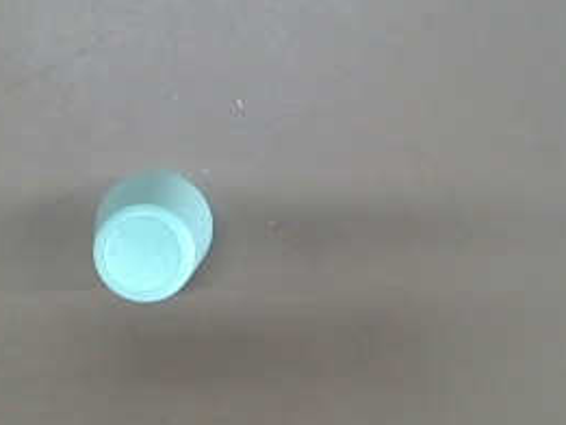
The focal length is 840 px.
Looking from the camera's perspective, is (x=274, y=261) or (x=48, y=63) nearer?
(x=48, y=63)

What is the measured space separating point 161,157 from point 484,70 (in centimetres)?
21.3

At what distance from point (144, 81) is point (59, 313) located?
163mm

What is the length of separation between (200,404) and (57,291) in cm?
12.3

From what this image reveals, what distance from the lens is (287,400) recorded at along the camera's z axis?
57.2cm

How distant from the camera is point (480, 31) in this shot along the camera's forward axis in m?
0.540

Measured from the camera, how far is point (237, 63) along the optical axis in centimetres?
53.1

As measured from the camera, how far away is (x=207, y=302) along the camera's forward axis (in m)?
0.555

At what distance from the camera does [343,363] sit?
0.571 m

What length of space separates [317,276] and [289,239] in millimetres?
31

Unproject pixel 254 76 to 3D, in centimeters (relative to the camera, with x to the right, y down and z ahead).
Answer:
(-1.9, -8.6, 53.3)

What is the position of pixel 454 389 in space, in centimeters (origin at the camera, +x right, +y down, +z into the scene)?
(11.3, 11.9, 58.0)

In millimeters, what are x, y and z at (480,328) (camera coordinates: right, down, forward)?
(129, 77, 575)

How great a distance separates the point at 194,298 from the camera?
0.554 meters

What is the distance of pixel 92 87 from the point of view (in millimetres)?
525

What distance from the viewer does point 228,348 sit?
22.13 inches

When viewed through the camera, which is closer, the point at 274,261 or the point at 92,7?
the point at 92,7

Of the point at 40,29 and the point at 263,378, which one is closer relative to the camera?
the point at 40,29

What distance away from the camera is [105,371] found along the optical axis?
0.558 m

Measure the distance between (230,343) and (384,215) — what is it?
13.2cm

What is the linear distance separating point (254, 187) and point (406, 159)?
99 millimetres
